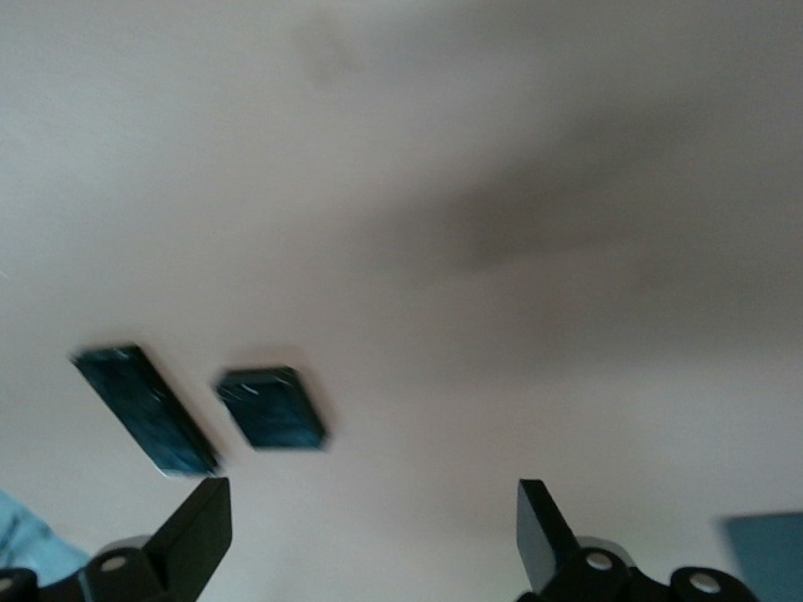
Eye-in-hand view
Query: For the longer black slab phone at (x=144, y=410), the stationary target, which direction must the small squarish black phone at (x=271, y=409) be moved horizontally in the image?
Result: left
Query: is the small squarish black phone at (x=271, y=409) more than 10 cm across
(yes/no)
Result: No.
